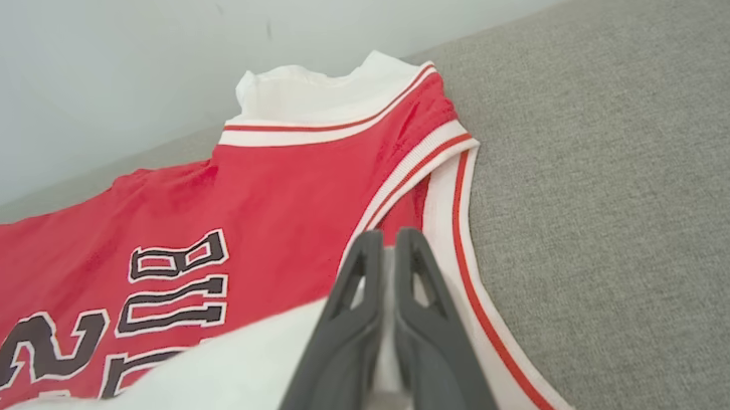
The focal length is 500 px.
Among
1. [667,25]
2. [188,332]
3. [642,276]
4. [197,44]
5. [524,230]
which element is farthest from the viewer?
[197,44]

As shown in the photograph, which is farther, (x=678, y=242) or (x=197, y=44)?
(x=197, y=44)

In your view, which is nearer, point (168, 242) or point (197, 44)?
point (168, 242)

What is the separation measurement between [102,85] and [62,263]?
12.27 inches

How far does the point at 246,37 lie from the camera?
0.52 metres

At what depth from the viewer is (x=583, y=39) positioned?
288 mm

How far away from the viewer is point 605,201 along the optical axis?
0.647 ft

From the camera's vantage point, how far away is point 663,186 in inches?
7.53

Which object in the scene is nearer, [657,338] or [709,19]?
[657,338]

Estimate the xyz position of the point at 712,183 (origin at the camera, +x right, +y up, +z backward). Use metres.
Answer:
(0.138, 0.009, -0.183)

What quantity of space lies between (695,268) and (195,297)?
0.22 m

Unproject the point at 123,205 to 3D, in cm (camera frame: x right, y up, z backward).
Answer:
(-15.1, 0.0, -32.3)

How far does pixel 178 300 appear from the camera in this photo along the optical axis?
25.3 centimetres

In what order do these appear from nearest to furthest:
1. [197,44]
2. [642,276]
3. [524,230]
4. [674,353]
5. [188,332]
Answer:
[674,353], [642,276], [524,230], [188,332], [197,44]

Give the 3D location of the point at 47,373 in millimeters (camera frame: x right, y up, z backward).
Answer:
(-162, -86, -258)

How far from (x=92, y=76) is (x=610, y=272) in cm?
56.4

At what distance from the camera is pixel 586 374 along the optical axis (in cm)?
15.5

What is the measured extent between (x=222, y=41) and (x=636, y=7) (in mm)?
386

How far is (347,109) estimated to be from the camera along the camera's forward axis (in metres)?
0.31

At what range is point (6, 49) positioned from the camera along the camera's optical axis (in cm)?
54.0

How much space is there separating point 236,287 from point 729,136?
9.15 inches

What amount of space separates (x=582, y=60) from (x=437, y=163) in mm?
113

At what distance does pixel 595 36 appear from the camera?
0.29m
